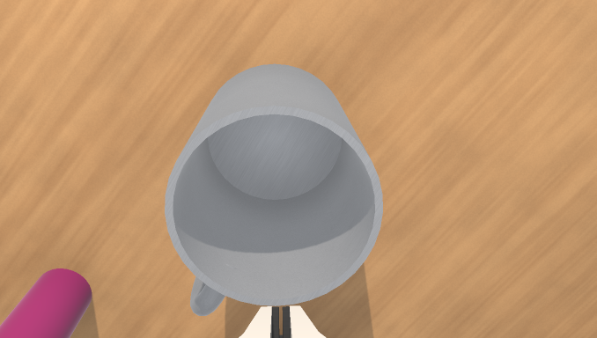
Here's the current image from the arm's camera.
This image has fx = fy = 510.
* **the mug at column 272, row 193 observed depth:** 29.4 cm
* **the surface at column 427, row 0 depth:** 26.5 cm
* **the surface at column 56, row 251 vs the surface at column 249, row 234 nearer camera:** The surface at column 249, row 234
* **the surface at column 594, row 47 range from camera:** 27.7 cm
